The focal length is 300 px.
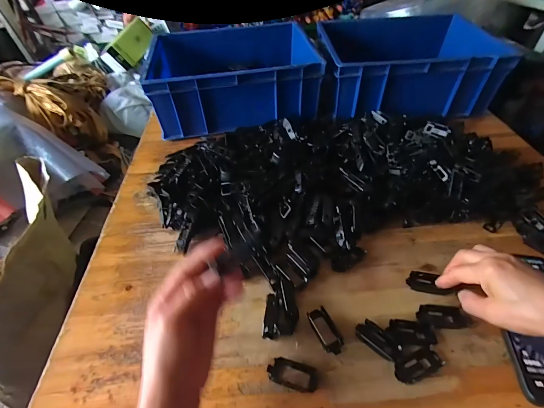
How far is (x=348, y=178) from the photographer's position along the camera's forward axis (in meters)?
0.461

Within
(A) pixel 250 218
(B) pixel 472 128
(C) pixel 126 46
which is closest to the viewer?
(A) pixel 250 218

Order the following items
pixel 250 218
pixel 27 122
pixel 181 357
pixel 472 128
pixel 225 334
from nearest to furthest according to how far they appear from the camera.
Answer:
1. pixel 181 357
2. pixel 225 334
3. pixel 250 218
4. pixel 472 128
5. pixel 27 122

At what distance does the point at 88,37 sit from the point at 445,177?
6.541ft

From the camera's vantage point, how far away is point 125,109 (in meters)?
1.444

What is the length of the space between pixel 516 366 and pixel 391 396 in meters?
0.129

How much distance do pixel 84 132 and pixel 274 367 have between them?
143.0 cm

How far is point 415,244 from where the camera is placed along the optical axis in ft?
1.371

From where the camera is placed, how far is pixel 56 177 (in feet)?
3.700

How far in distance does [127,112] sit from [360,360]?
150.9cm

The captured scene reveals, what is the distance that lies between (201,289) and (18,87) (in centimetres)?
144.8

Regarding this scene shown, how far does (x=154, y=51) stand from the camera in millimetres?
620

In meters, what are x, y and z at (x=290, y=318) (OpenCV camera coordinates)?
(0.021, 0.131, 0.342)

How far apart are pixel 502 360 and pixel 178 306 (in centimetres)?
32.7

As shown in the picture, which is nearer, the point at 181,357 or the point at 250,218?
the point at 181,357

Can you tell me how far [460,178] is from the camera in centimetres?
42.2

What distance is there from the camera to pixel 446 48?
717mm

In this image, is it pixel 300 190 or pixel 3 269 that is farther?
pixel 3 269

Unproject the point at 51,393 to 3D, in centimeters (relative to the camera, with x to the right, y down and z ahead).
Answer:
(-22.3, 19.1, 30.2)

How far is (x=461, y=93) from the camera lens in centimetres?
58.8

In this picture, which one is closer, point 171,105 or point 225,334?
point 225,334

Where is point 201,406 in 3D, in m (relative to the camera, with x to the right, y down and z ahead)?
(-0.067, 0.193, 0.285)

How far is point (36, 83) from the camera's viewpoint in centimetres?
123.4
